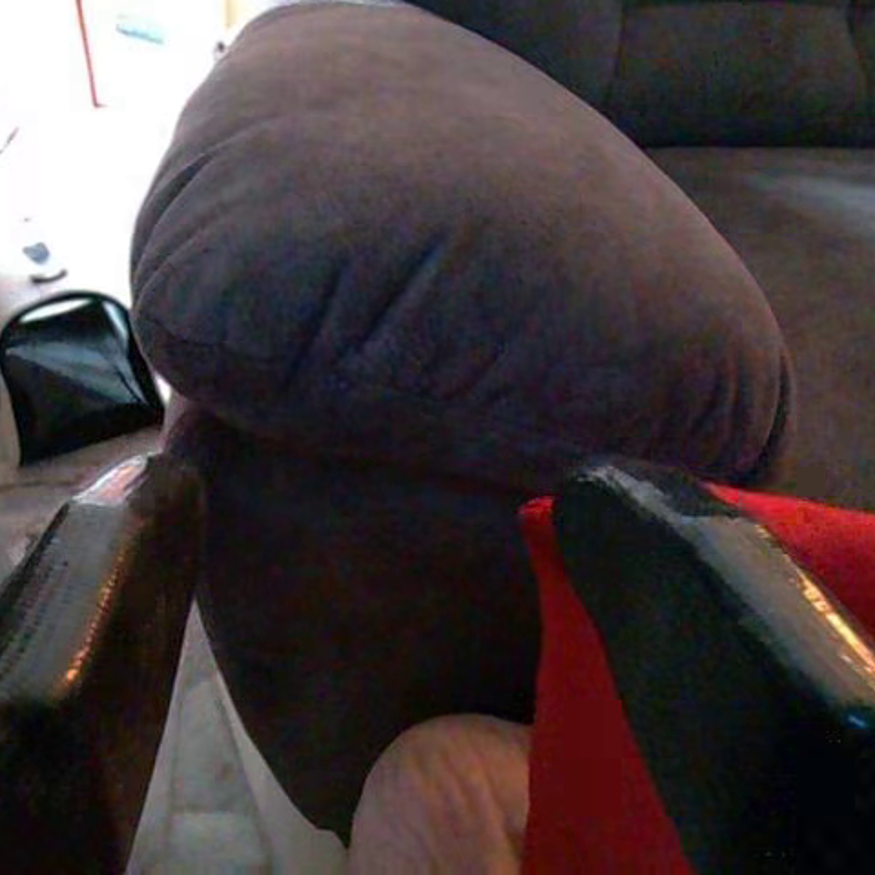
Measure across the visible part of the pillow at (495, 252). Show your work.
True size: about 22.2 cm
Endpoints: (149, 192), (763, 300)
Size in pixels = sqrt((763 - 149)^2 + (300 - 192)^2) = 623 px
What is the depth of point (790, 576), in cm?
6.6
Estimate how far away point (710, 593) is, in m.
0.068
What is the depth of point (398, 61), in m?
0.303
